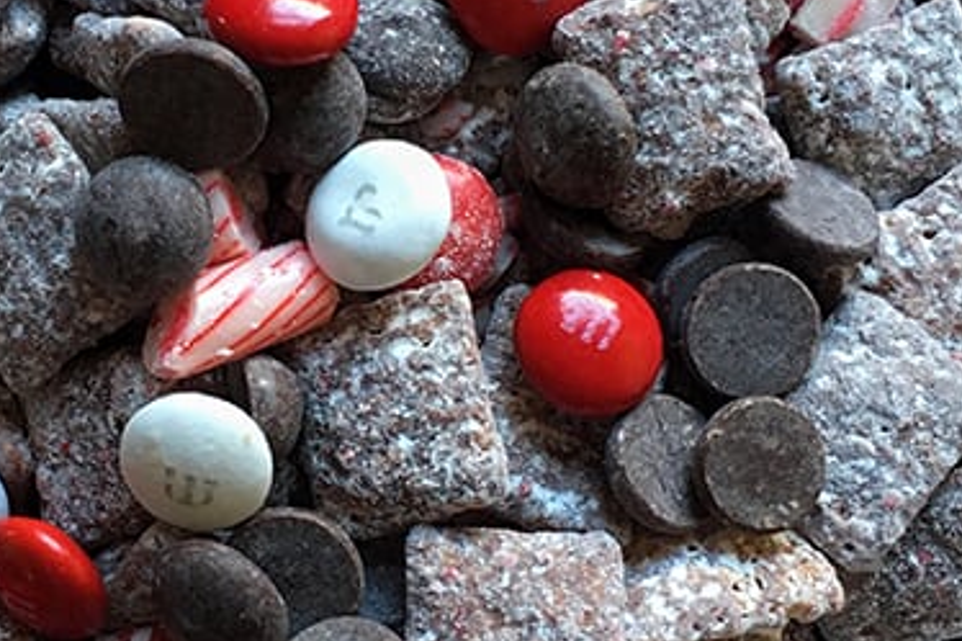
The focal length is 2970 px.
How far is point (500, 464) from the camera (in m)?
0.262
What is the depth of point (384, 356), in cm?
26.2
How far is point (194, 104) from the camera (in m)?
0.258
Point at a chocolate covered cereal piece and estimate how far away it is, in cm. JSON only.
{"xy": [883, 426], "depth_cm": 26.6}
